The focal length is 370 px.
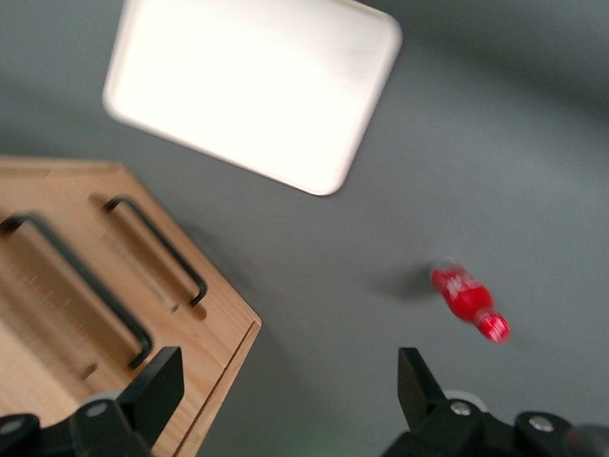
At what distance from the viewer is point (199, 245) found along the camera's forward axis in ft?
1.938

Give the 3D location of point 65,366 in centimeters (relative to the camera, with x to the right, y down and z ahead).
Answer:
(-18.5, 10.4, 27.6)

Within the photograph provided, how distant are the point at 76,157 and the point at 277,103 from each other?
0.331 m

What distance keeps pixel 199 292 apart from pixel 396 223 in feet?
0.995

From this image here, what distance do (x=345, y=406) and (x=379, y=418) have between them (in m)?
0.061

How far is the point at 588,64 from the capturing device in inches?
19.86

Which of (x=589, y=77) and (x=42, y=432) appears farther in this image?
(x=589, y=77)

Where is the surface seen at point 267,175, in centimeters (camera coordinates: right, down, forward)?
(-6.2, -8.2, 56.1)

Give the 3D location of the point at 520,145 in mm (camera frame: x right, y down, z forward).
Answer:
(308, -122, 528)

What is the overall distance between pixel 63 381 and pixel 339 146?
1.410ft

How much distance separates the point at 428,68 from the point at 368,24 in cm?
10.5

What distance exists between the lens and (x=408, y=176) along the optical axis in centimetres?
54.8

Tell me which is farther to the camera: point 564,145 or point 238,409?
point 238,409

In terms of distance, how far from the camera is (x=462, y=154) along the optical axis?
21.13 inches

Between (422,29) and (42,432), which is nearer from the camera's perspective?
(42,432)

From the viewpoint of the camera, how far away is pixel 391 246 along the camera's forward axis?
22.40 inches

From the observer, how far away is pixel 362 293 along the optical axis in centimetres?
58.6

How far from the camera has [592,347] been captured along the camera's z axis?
57.4cm

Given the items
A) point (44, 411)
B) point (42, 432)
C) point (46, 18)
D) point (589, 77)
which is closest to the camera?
point (42, 432)

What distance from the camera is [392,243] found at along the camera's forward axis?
568 millimetres

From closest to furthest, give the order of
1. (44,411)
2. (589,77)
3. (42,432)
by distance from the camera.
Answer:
(42,432)
(44,411)
(589,77)

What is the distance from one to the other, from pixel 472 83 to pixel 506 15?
97mm

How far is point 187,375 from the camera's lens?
38.4 centimetres
